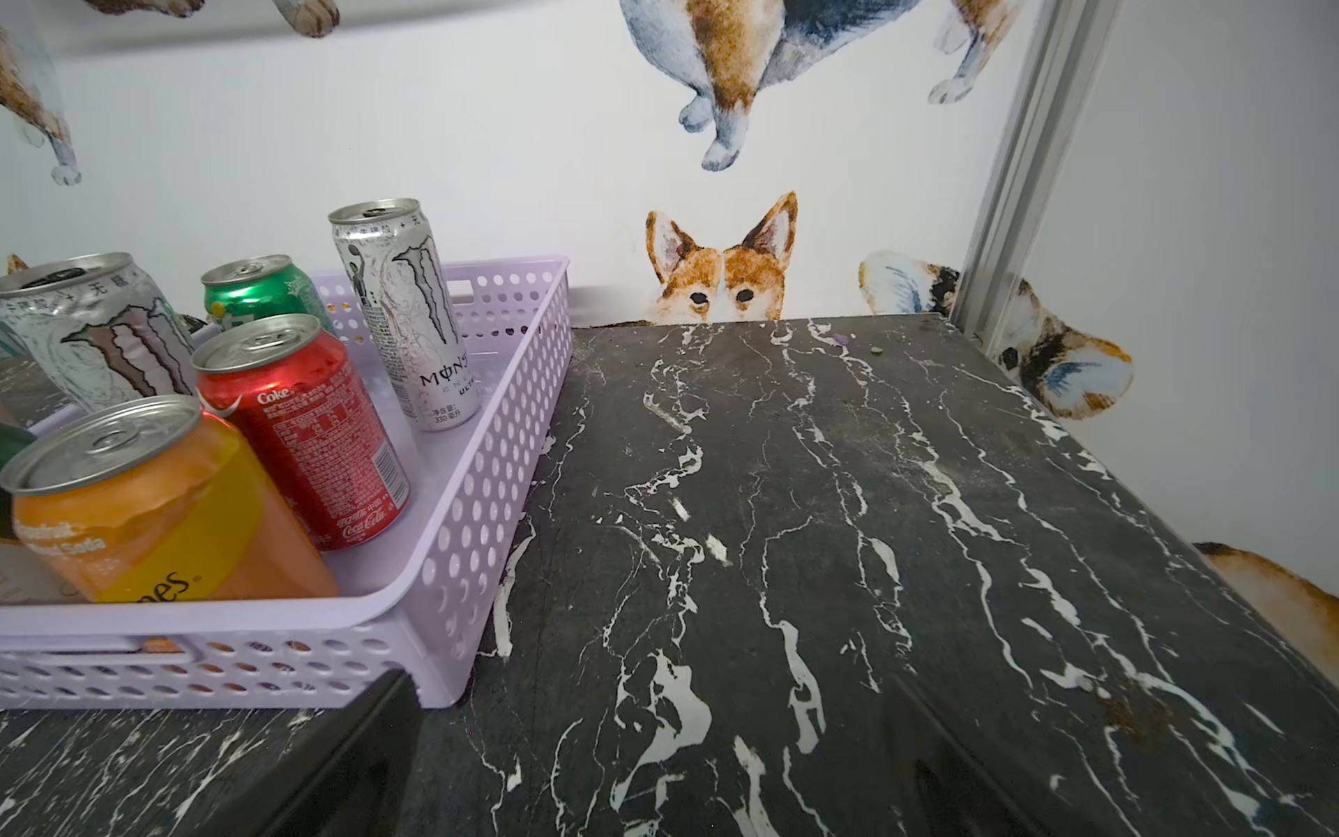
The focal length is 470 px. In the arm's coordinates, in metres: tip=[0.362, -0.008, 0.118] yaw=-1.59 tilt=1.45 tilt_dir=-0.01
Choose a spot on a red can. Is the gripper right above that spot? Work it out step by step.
Red can: pixel (281, 381)
Going straight down, the gripper lands: below the image
Offset right in the image ≈ -0.174 m
Offset up in the image ≈ 0.140 m
Image right, in the arm's axes = (cos(yaw), sin(yaw)) = (cos(-1.59), sin(-1.59)) = (-0.019, -1.000)
Image up, in the arm's axes = (-sin(yaw), cos(yaw)) = (1.000, -0.019)
Move = offset right × image right + offset up × image up = -0.174 × (-0.019, -1.000) + 0.140 × (1.000, -0.019) = (0.143, 0.171) m
Goal = tip + move = (0.362, -0.008) + (0.143, 0.171) = (0.505, 0.163) m
Distance to move = √(0.143² + 0.171²) = 0.223 m
Lined up (within 0.02 m)? 0.223 ≥ 0.02, so no
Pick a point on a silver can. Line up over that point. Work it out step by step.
Silver can: pixel (383, 234)
Going straight down, the gripper lands: below the image
Offset right in the image ≈ -0.162 m
Offset up in the image ≈ 0.244 m
Image right, in the arm's axes = (cos(yaw), sin(yaw)) = (cos(-1.59), sin(-1.59)) = (-0.019, -1.000)
Image up, in the arm's axes = (-sin(yaw), cos(yaw)) = (1.000, -0.019)
Move = offset right × image right + offset up × image up = -0.162 × (-0.019, -1.000) + 0.244 × (1.000, -0.019) = (0.247, 0.157) m
Goal = tip + move = (0.362, -0.008) + (0.247, 0.157) = (0.609, 0.149) m
Distance to move = √(0.247² + 0.157²) = 0.293 m
Already lined up (within 0.02 m)? 0.293 ≥ 0.02, so no
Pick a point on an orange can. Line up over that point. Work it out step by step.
Orange can: pixel (150, 510)
Going straight down, the gripper lands: below the image
Offset right in the image ≈ -0.175 m
Offset up in the image ≈ 0.068 m
Image right, in the arm's axes = (cos(yaw), sin(yaw)) = (cos(-1.59), sin(-1.59)) = (-0.019, -1.000)
Image up, in the arm's axes = (-sin(yaw), cos(yaw)) = (1.000, -0.019)
Move = offset right × image right + offset up × image up = -0.175 × (-0.019, -1.000) + 0.068 × (1.000, -0.019) = (0.071, 0.174) m
Goal = tip + move = (0.362, -0.008) + (0.071, 0.174) = (0.433, 0.166) m
Distance to move = √(0.071² + 0.174²) = 0.188 m
Already lined up (within 0.02 m)? 0.188 ≥ 0.02, so no
